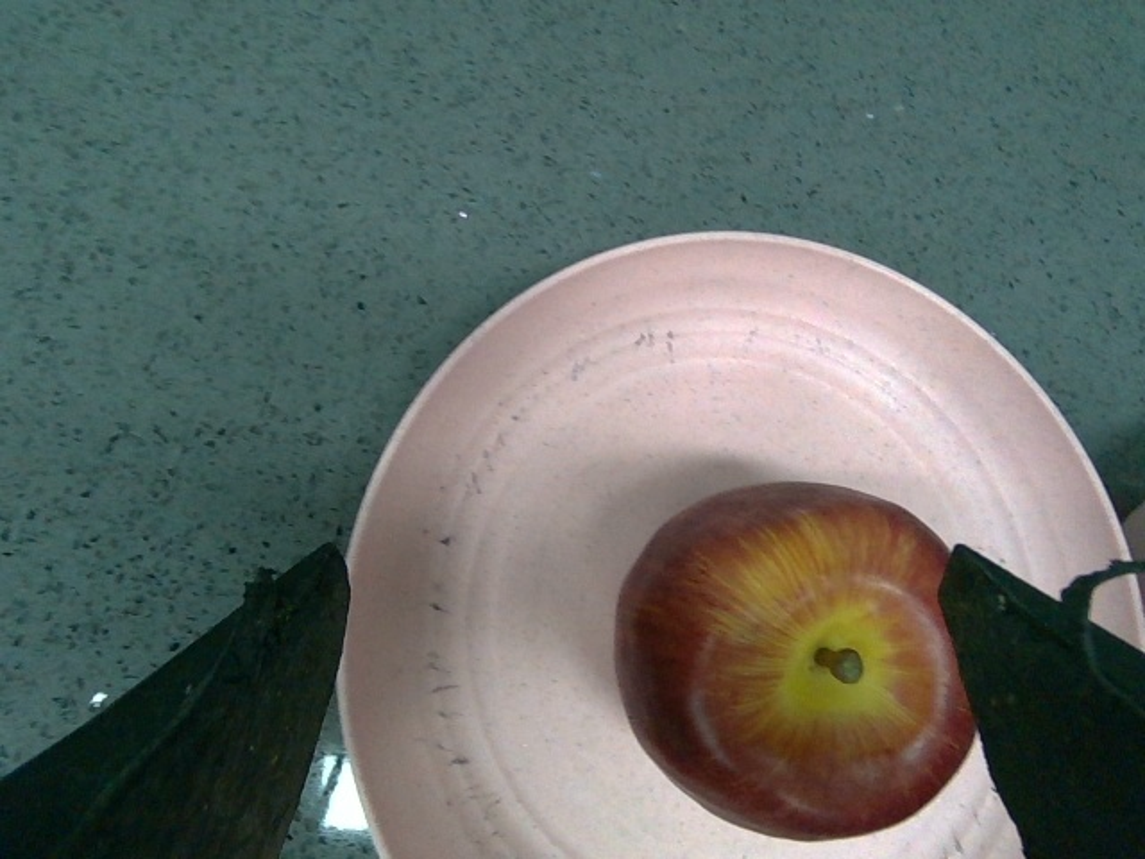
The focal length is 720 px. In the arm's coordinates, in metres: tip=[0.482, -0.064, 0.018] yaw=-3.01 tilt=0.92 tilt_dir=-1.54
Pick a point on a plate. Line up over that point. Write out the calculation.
Plate: at (677, 367)
Going straight down, the gripper lands at: (551, 646)
Error right in the picture: about 0.034 m
Error up in the picture: about 0.081 m
Picture right, in the arm's axes = (cos(yaw), sin(yaw)) = (cos(-3.01), sin(-3.01)) = (-0.991, -0.131)
Picture up, in the arm's axes = (-sin(yaw), cos(yaw)) = (0.131, -0.991)
Move = error right * picture right + error up * picture up = 0.034 * (-0.991, -0.131) + 0.081 * (0.131, -0.991) = (-0.023, -0.085) m
Target = tip + move = (0.482, -0.064) + (-0.023, -0.085) = (0.459, -0.149) m
Length of the move = sqrt((-0.023)^2 + (-0.085)^2) = 0.088 m
Already lined up (within 0.02 m)? 0.088 >= 0.02, so no
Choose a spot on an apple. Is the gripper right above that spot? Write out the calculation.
Apple: at (793, 689)
Going straight down, the gripper lands at: (551, 646)
Error right in the picture: about 0.039 m
Error up in the picture: about -0.013 m
Picture right, in the arm's axes = (cos(yaw), sin(yaw)) = (cos(-3.01), sin(-3.01)) = (-0.991, -0.131)
Picture up, in the arm's axes = (-sin(yaw), cos(yaw)) = (0.131, -0.991)
Move = error right * picture right + error up * picture up = 0.039 * (-0.991, -0.131) + (-0.013) * (0.131, -0.991) = (-0.040, 0.008) m
Target = tip + move = (0.482, -0.064) + (-0.040, 0.008) = (0.442, -0.056) m
Length of the move = sqrt((-0.040)^2 + 0.008^2) = 0.041 m
Lined up (within 0.02 m)? 0.041 >= 0.02, so no
